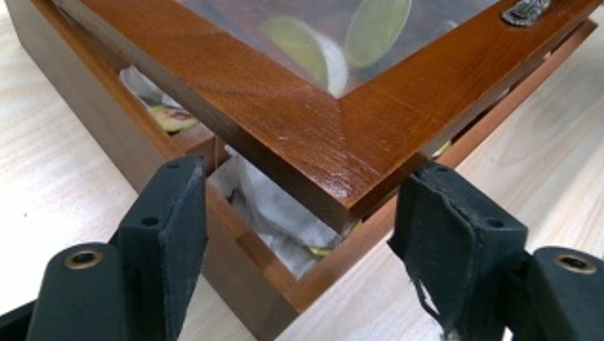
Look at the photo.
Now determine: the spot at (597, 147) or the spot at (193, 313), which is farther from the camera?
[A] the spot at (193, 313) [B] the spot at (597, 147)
[B] the spot at (597, 147)
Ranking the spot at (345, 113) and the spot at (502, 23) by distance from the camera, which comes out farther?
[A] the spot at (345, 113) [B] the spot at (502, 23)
[B] the spot at (502, 23)
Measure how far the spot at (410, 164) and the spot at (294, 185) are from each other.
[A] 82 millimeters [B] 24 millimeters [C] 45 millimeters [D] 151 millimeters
[B] 24 millimeters
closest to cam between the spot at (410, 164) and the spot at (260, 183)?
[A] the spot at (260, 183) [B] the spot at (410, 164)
[B] the spot at (410, 164)
